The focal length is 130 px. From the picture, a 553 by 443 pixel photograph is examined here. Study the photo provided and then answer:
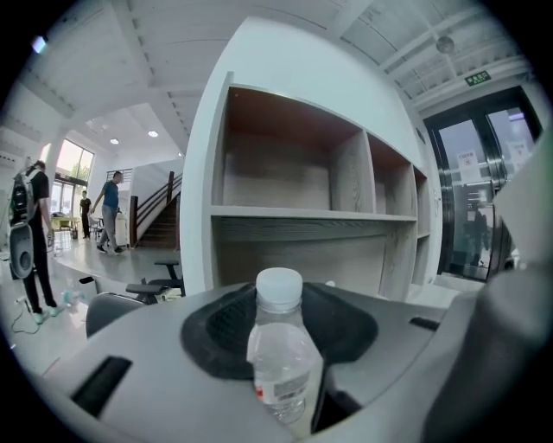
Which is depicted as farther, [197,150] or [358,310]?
[197,150]

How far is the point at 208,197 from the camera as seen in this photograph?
0.492ft

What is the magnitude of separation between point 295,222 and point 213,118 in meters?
0.260

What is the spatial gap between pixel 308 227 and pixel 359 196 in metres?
0.143

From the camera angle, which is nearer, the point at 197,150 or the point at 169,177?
the point at 197,150

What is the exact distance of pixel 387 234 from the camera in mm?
441

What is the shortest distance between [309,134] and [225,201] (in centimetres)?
26.1

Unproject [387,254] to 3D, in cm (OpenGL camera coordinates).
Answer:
(45.8, -14.3, -43.6)

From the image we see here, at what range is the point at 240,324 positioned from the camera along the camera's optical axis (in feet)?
0.219

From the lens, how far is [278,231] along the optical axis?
11.95 inches

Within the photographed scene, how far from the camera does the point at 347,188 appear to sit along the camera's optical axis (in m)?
0.303

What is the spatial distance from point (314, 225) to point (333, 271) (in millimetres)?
172

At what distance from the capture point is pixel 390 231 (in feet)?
1.410

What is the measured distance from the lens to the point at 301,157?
334 mm

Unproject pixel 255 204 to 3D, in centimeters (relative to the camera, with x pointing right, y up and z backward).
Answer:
(-5.1, 3.7, -30.1)

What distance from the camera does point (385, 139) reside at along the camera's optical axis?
464 mm

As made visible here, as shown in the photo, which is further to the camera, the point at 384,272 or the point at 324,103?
the point at 384,272
